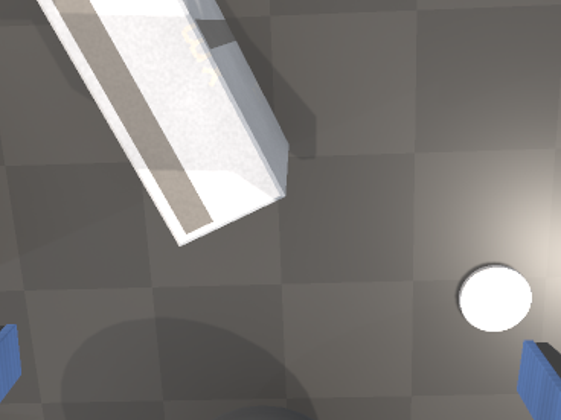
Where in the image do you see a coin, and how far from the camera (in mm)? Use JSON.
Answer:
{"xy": [494, 299], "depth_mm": 183}

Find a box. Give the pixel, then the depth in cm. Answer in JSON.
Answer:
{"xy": [168, 78], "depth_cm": 11.2}

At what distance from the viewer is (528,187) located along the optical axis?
0.17 meters

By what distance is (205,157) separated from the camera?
11.7 cm

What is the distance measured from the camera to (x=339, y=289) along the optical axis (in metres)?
0.18

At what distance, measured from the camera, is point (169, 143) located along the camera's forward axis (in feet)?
0.38

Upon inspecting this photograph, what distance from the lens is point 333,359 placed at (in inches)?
7.62

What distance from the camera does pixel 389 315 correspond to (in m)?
0.19

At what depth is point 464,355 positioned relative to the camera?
0.19 metres
